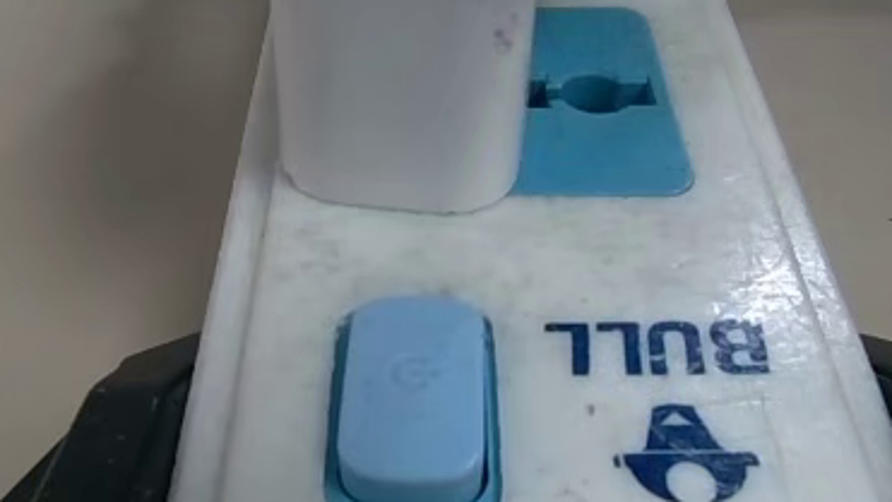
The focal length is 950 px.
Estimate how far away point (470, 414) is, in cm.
7.1
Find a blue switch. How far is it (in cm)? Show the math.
Position in the image: (412, 457)
Endpoints: (332, 409), (494, 409)
Apparent size = 494 - 332 = 162 px
Physical size ~ 1.2 cm
Distance from the camera = focal length * physical size / apparent size = 950 * 1.2 / 162 = 7.0 cm
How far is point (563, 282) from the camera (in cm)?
8.2
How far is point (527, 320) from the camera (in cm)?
8.0
